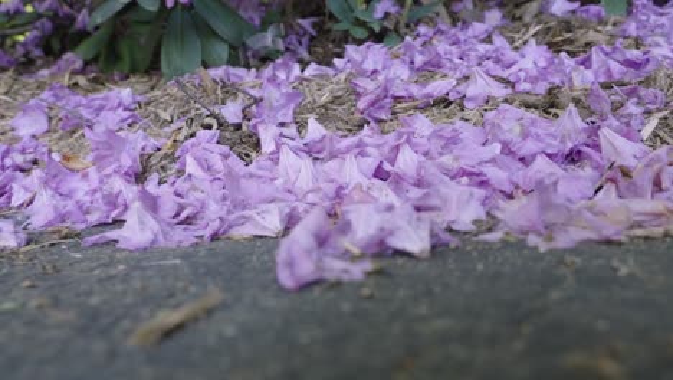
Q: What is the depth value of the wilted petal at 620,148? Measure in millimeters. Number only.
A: 771
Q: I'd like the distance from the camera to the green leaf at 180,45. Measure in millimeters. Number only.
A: 1127
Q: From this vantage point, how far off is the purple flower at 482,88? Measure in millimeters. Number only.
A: 923
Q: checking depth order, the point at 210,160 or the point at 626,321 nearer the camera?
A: point at 626,321
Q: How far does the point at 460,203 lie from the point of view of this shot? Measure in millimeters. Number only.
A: 697
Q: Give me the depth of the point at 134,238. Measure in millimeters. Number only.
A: 735
